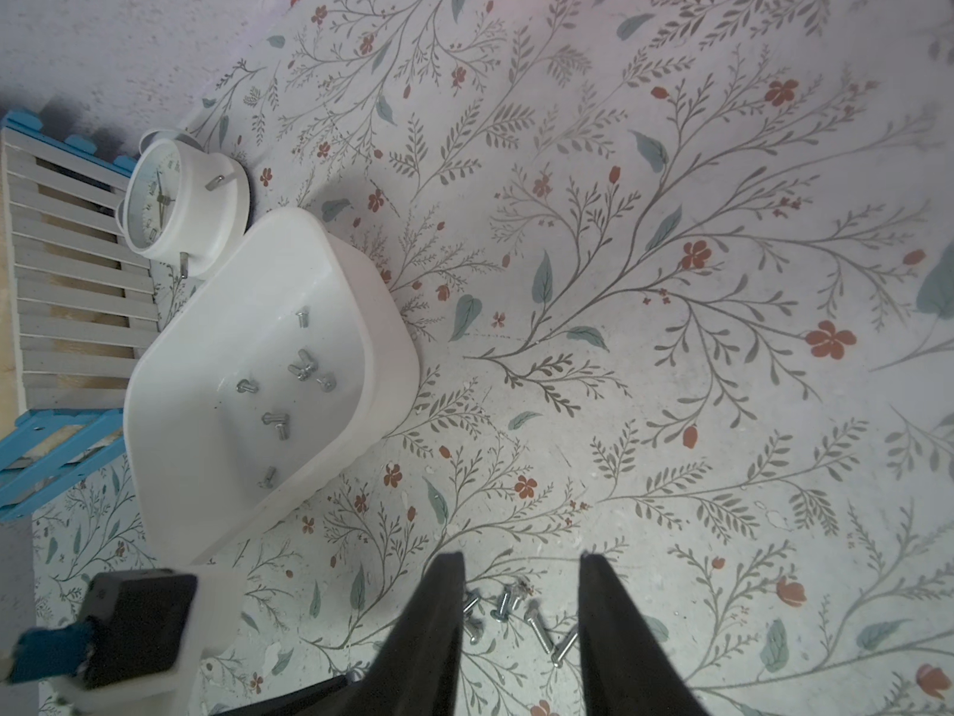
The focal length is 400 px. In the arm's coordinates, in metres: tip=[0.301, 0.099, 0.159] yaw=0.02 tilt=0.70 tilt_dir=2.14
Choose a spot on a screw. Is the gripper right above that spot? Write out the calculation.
Screw: at (533, 620)
Where the gripper would land: (626, 476)
Gap right in the image ≈ -0.056 m
Gap up in the image ≈ -0.081 m
Image right, in the arm's axes = (cos(yaw), sin(yaw)) = (cos(0.02), sin(0.02)) = (1.000, 0.020)
Image up, in the arm's axes = (-sin(yaw), cos(yaw)) = (-0.020, 1.000)
Move = gap right × image right + gap up × image up = -0.056 × (1.000, 0.020) + (-0.081) × (-0.020, 1.000) = (-0.054, -0.082) m
Target = tip + move = (0.301, 0.099) + (-0.054, -0.082) = (0.247, 0.017) m
Length of the move = √((-0.054)² + (-0.082)²) = 0.098 m
Lined up (within 0.02 m)? 0.098 ≥ 0.02, so no
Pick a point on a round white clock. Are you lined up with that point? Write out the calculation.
Round white clock: at (183, 210)
Where the gripper would land: (626, 476)
Gap right in the image ≈ -0.350 m
Gap up in the image ≈ 0.187 m
Image right, in the arm's axes = (cos(yaw), sin(yaw)) = (cos(0.02), sin(0.02)) = (1.000, 0.020)
Image up, in the arm's axes = (-sin(yaw), cos(yaw)) = (-0.020, 1.000)
Move = gap right × image right + gap up × image up = -0.350 × (1.000, 0.020) + 0.187 × (-0.020, 1.000) = (-0.354, 0.180) m
Target = tip + move = (0.301, 0.099) + (-0.354, 0.180) = (-0.053, 0.279) m
Length of the move = √((-0.354)² + 0.180²) = 0.397 m
Lined up (within 0.02 m)? 0.397 ≥ 0.02, so no
